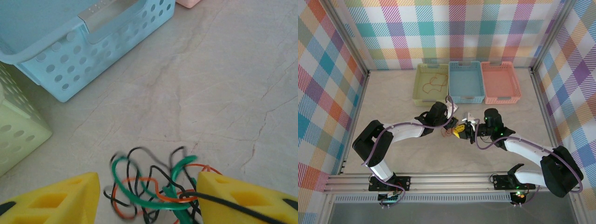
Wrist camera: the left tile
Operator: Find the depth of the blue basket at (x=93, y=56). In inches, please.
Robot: Around 7.4 in.
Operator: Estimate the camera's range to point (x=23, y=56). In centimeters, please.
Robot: About 12.9 cm.
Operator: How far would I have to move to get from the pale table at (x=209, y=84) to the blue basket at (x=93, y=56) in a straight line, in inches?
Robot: Just about 5.1 in.
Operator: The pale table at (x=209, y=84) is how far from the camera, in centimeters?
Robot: Depth: 20.7 cm.
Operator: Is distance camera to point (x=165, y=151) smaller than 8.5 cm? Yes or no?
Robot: No
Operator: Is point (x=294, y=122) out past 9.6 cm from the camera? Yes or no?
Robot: Yes
